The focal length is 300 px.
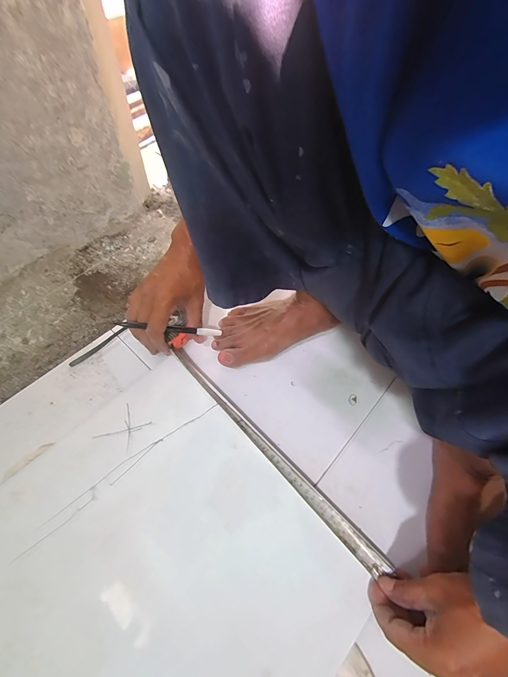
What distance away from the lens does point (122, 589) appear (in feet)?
1.090

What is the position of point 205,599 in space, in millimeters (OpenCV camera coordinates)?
(-53, 286, 332)

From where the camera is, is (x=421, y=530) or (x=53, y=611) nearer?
(x=53, y=611)

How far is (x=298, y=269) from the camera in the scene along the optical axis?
14.03 inches

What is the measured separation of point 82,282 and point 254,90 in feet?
1.868

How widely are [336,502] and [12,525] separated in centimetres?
39.2

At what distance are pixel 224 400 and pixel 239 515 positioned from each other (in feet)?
0.484

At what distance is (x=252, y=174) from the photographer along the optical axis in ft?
0.735

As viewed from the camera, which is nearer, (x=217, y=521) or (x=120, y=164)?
(x=217, y=521)

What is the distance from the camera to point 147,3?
0.163 metres

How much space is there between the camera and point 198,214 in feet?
0.928

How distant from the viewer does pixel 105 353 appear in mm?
495

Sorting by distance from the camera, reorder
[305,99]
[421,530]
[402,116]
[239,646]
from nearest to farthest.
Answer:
[402,116]
[305,99]
[239,646]
[421,530]

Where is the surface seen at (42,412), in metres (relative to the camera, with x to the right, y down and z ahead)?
(-0.305, 0.107, 0.437)

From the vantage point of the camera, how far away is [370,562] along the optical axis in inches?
13.80

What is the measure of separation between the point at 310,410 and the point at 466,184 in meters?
0.375

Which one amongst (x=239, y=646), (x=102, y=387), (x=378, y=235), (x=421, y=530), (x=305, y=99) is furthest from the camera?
(x=102, y=387)

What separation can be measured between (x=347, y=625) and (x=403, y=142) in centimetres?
43.8

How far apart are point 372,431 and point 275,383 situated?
0.160 metres

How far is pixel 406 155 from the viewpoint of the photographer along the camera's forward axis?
15.0cm

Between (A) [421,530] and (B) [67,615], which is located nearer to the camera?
(B) [67,615]

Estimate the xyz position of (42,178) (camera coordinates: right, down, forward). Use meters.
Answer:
(-0.379, -0.288, 0.544)

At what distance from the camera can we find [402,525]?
387 millimetres
